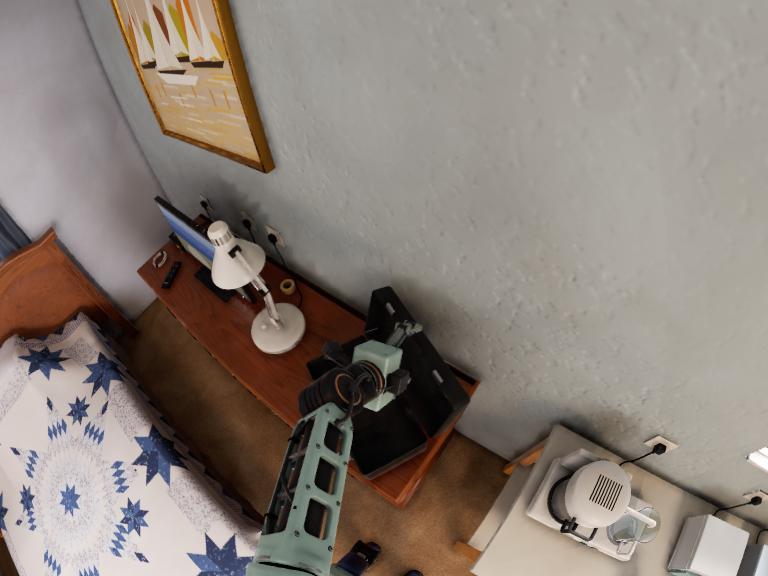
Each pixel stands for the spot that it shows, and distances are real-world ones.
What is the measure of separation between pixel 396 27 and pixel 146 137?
6.055 feet

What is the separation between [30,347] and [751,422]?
3.02 metres

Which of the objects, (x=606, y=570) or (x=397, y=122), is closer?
(x=397, y=122)

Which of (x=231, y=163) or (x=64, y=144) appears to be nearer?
(x=231, y=163)

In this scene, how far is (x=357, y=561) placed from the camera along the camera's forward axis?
2.985 ft

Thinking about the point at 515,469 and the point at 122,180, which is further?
the point at 122,180

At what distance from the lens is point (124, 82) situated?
1.30 m

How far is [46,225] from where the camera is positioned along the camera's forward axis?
147.1 centimetres

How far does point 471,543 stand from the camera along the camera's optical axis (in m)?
1.19

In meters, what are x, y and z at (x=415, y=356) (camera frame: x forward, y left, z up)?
(0.987, -0.087, -0.190)

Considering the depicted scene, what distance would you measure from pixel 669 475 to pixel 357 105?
4.709 ft

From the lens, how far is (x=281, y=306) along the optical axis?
1339mm

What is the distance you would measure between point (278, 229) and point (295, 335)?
1.352ft

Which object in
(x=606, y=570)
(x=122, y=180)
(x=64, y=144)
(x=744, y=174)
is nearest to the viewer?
(x=744, y=174)

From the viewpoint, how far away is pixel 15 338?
1.30 m

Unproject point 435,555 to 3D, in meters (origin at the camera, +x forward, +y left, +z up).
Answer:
(1.392, -0.247, -1.283)

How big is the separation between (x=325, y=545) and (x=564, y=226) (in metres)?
0.58

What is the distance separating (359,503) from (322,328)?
0.97m

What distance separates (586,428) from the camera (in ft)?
3.19

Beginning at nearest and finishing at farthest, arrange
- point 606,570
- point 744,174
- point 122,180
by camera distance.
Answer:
point 744,174 < point 606,570 < point 122,180

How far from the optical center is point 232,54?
2.307 ft

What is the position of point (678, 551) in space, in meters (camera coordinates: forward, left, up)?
(0.659, -0.949, -0.850)

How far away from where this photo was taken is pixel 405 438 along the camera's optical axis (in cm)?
104.7
